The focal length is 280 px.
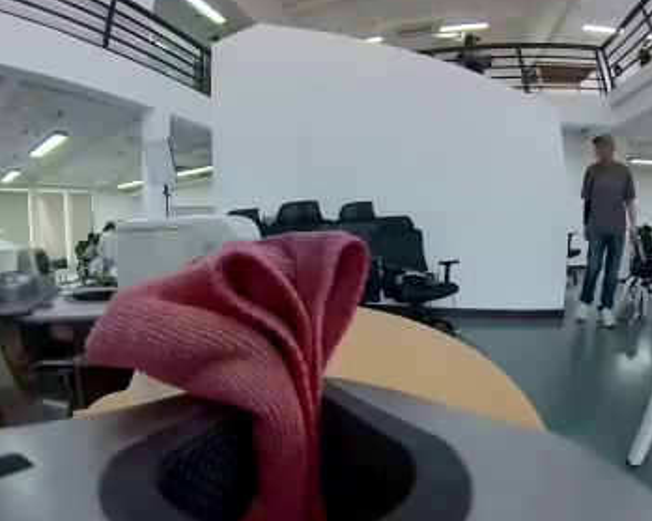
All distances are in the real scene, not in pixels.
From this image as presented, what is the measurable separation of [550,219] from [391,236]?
1.69 meters

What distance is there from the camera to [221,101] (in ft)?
10.94

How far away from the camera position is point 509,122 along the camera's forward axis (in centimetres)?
248.1

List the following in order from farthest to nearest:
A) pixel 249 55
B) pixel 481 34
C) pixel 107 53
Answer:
pixel 481 34
pixel 249 55
pixel 107 53

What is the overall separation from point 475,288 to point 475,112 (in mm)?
1810

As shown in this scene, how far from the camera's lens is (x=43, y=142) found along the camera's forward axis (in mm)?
2577

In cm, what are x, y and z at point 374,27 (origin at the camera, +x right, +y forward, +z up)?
(144.3, 605.4, 608.5)

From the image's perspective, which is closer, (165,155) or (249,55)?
(165,155)

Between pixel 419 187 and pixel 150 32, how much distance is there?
147.60 inches

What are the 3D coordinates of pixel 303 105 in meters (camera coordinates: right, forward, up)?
(-0.235, 3.029, 1.823)

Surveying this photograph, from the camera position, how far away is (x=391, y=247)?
267.8cm

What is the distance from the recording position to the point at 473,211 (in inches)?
107.42

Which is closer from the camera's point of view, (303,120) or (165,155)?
(165,155)

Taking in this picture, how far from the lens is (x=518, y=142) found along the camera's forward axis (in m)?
2.49

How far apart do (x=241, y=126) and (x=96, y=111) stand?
198.7 centimetres

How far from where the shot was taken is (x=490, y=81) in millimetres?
2448

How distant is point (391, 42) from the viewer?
6.23 meters
